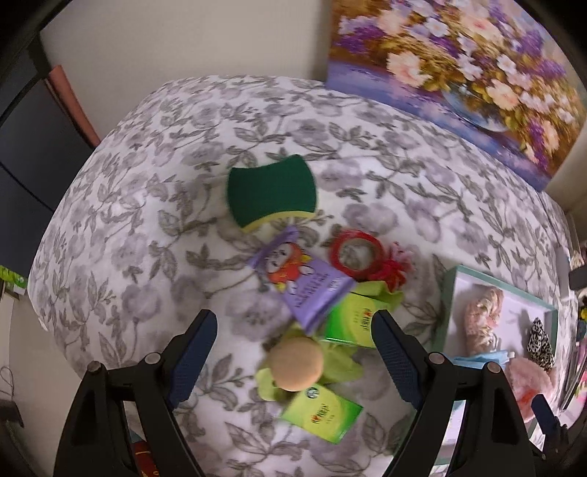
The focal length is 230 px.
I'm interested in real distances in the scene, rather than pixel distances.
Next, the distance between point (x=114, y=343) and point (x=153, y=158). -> 30.9 cm.
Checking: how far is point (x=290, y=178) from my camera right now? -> 24.2 cm.
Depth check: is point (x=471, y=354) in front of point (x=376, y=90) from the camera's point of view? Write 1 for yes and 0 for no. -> 1
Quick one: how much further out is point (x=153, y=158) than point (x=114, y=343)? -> 11.3 cm.
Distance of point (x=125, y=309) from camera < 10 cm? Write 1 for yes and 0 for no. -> 0
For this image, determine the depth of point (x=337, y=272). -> 19.7 cm.
